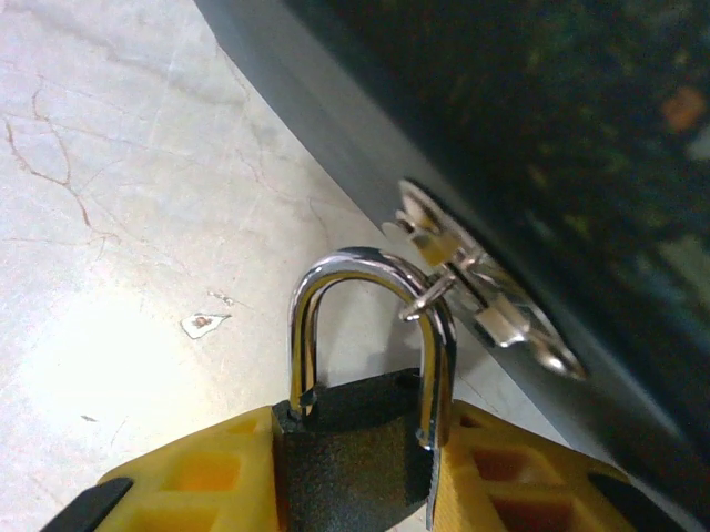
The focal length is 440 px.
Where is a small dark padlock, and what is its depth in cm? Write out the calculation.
Location: (356, 443)
Opposite edges: (291, 385), (451, 402)
Span in pixels = √((451 − 291)² + (402 − 385)²) = 161 px
True span ≈ 3.1 cm
Distance = focal length × true span / span in pixels = 440 × 3.1 / 161 = 8.5 cm
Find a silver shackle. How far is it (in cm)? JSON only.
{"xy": [371, 265], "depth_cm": 7.3}
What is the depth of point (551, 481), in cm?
6.4
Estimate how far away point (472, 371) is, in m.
0.102
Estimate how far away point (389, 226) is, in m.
0.090
